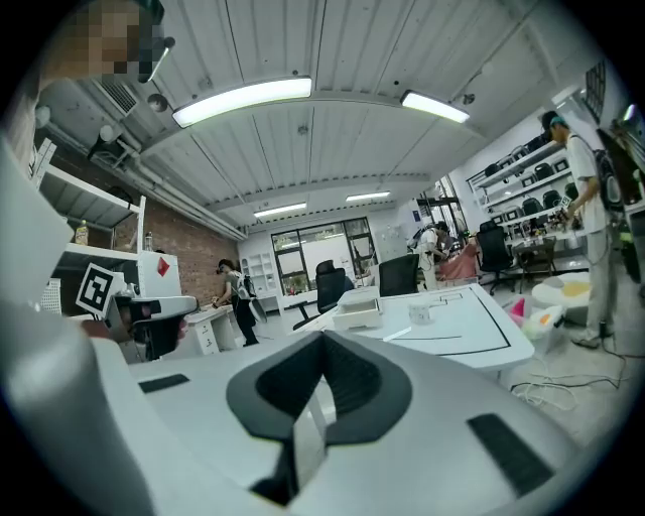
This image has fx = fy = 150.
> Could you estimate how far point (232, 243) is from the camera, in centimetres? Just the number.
424.8
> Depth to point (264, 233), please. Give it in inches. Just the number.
174.7
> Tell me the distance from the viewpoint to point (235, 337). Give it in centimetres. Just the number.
249.2
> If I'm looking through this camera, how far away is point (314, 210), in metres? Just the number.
4.558
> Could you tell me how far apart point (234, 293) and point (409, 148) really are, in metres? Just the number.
4.073
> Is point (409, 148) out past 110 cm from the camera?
Yes.
